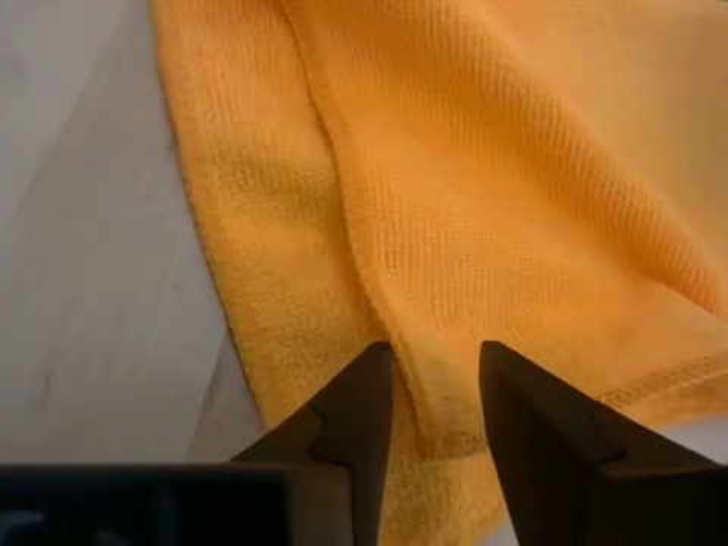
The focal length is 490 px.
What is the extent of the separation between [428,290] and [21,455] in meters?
0.088

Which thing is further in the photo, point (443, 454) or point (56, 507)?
point (443, 454)

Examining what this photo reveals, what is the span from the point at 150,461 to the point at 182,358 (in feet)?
0.068

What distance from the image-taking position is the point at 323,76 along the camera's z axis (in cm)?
13.3

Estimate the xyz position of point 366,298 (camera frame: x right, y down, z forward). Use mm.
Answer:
(1, 6, 119)

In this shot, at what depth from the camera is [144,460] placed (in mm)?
98

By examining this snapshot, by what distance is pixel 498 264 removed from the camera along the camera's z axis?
13.2 centimetres

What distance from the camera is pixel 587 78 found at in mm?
186

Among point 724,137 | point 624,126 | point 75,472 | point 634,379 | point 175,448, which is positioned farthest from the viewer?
point 724,137

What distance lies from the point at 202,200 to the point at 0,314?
0.044m

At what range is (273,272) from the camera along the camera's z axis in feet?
0.379

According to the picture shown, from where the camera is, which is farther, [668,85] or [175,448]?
[668,85]

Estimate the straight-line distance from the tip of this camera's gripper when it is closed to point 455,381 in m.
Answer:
0.010

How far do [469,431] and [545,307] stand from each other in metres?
0.044

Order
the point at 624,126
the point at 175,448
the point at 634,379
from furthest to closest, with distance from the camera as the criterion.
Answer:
the point at 624,126 → the point at 634,379 → the point at 175,448

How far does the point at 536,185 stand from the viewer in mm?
143

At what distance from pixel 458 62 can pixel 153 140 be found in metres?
0.079

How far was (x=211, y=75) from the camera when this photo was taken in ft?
0.409

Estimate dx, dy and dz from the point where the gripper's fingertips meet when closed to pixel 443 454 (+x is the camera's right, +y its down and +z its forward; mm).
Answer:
(0, 22, 3)

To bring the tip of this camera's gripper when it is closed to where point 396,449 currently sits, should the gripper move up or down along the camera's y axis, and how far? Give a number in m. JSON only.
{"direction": "down", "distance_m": 0.021}

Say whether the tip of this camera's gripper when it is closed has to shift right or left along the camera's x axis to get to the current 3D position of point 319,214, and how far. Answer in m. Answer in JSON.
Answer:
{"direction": "left", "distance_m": 0.029}

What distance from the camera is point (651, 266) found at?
5.58 inches

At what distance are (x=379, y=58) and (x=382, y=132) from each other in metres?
0.022

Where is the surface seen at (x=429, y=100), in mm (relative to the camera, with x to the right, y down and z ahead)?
(19, -48, 138)

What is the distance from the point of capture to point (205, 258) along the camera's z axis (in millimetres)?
114

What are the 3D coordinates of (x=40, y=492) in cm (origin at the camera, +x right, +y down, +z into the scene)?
(-2.3, 1.6, 3.7)

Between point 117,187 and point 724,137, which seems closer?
point 117,187
